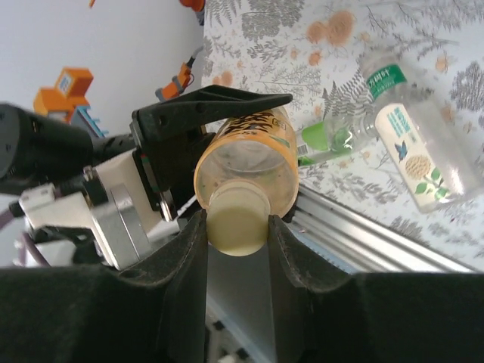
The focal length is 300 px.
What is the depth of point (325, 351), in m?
0.062
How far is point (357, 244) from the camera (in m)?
0.469
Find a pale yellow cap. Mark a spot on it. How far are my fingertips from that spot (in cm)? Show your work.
Where the fingertips would meet: pixel (240, 218), depth ≈ 14.9 cm
Pale yellow cap: pixel (239, 208), depth ≈ 13.5 cm
Ahead = object depth − fingertip depth = 13.5 − 14.9 = -1.4 cm
Right of the fingertips ≈ 0.0 cm
Down from the fingertips ≈ -0.6 cm
Straight-line distance = √(ahead² + right² + down²) = √((-1.4)² + 0.0² + (-0.6)²) = 1.5 cm
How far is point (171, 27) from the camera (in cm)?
70.6
